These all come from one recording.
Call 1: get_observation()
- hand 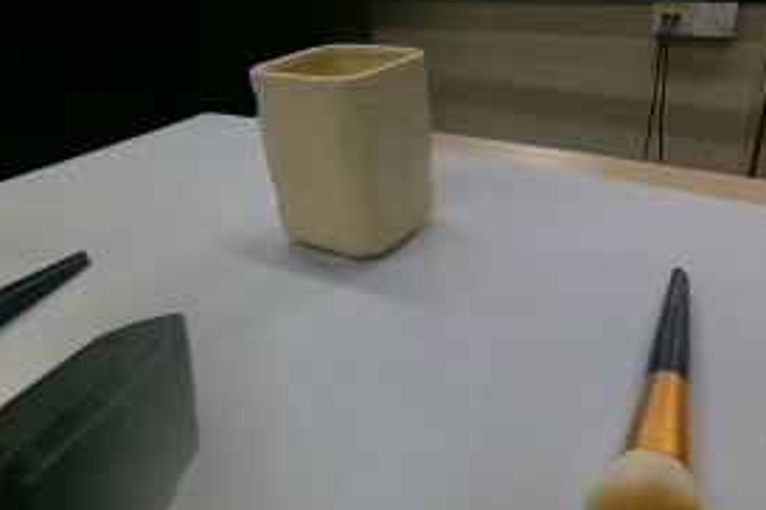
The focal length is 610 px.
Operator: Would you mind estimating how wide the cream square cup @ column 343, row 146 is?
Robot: Approximately 0.096 metres
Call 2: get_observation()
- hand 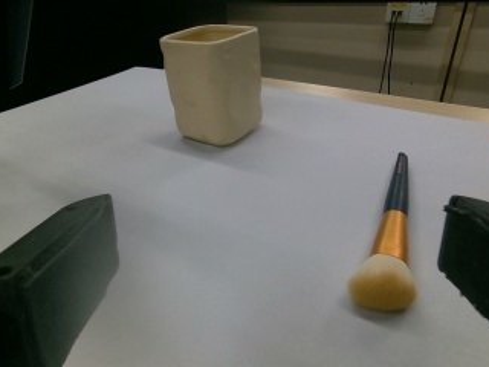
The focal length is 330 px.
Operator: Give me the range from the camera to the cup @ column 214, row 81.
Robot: Approximately 0.314 metres
